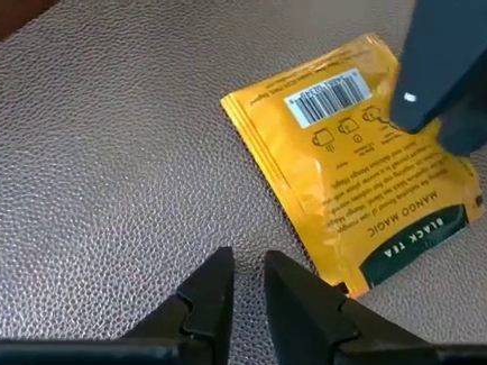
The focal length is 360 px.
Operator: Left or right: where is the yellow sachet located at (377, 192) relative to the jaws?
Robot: right
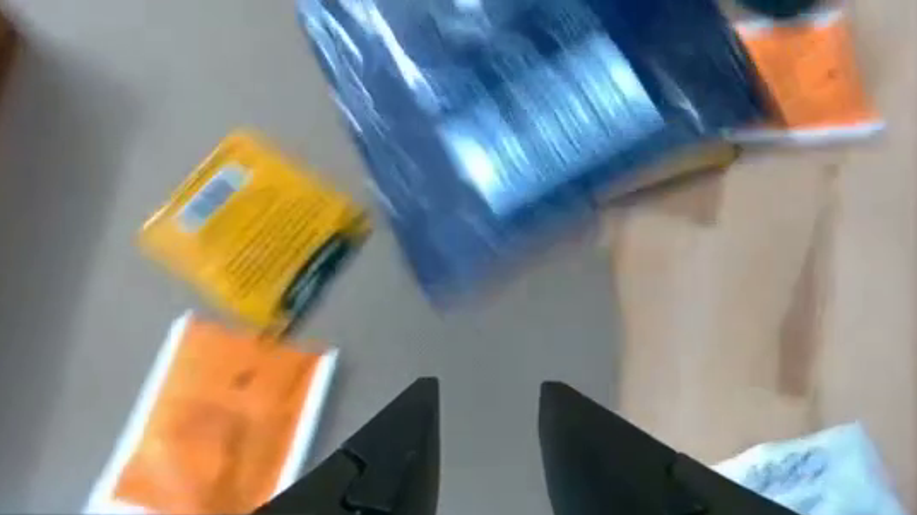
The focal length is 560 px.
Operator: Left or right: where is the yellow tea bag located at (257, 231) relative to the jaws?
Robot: left
